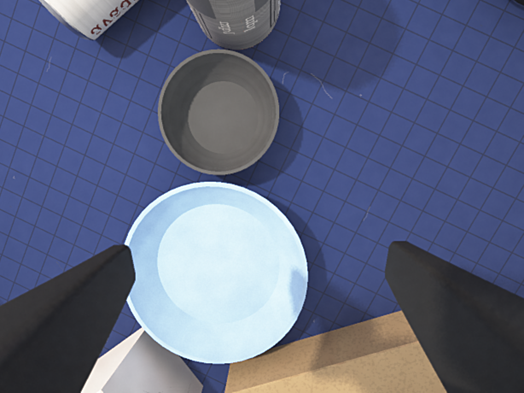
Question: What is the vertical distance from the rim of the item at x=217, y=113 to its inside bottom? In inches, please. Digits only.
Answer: 0.9

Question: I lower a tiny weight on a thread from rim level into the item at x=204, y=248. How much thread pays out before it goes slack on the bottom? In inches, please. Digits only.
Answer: 0.9

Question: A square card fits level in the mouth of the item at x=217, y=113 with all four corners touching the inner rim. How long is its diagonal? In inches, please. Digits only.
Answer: 3.3

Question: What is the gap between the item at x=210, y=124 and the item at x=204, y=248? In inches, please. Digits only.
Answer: 0.2

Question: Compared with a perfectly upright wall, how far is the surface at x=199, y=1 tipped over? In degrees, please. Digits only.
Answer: 0

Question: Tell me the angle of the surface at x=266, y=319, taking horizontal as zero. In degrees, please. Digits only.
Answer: 49

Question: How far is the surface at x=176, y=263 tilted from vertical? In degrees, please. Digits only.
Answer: 90

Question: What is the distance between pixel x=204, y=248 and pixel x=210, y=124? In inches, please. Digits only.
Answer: 4.1

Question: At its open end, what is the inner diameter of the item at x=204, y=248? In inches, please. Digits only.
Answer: 5.5

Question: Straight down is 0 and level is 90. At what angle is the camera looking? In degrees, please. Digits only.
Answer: 8

